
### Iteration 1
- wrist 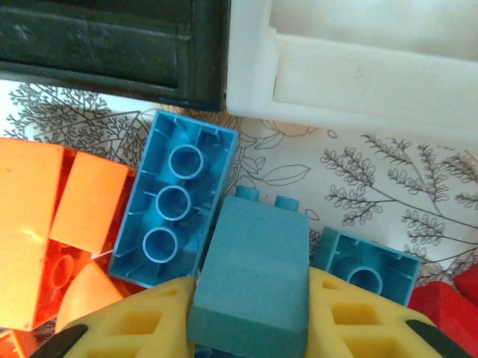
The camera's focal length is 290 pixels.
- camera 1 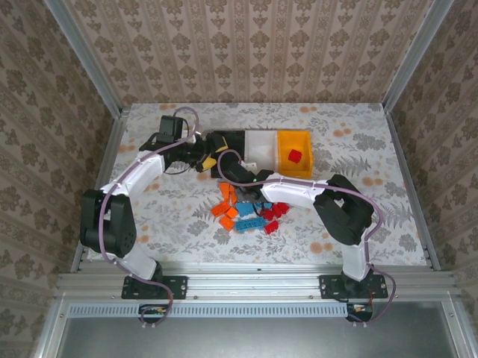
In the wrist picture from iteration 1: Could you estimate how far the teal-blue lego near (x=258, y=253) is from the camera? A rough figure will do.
Around 9 cm.
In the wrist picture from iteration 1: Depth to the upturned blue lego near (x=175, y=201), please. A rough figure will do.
11 cm from the camera.

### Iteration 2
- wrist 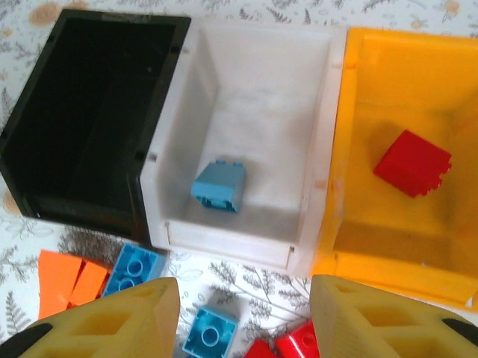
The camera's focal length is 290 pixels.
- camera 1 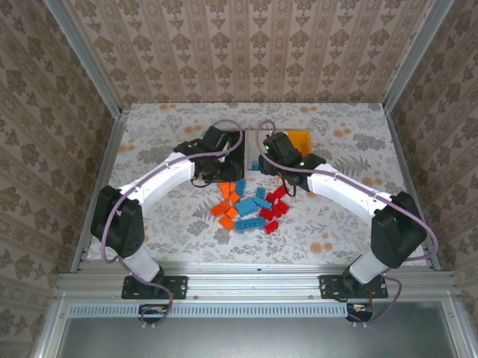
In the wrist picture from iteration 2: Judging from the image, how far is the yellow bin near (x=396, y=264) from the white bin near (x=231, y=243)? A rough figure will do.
I get 11 cm.

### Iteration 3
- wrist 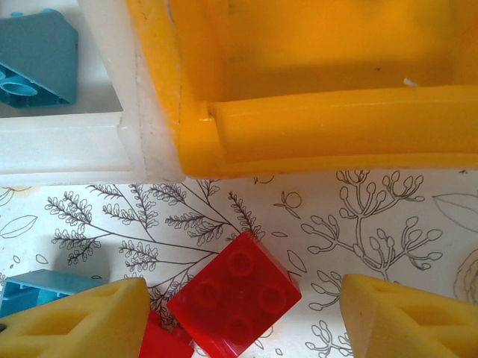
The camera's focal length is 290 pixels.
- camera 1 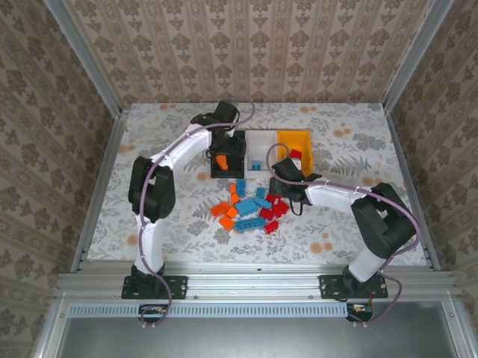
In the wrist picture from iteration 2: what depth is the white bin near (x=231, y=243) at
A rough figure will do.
Looks like 21 cm.
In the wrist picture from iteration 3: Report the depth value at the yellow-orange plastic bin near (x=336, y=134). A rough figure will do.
Close to 9 cm.
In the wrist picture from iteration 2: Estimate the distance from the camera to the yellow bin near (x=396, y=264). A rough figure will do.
19 cm.
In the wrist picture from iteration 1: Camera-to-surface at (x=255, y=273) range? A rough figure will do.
Somewhere near 8 cm.
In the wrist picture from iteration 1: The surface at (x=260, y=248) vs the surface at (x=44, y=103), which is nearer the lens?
The surface at (x=260, y=248) is closer.
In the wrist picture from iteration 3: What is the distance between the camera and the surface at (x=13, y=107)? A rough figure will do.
Roughly 14 cm.
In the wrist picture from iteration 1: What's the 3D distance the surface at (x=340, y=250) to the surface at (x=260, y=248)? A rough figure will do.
Close to 4 cm.
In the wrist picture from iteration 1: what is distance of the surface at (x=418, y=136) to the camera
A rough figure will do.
I'd say 10 cm.
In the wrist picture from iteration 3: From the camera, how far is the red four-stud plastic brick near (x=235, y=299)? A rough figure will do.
Roughly 10 cm from the viewpoint.
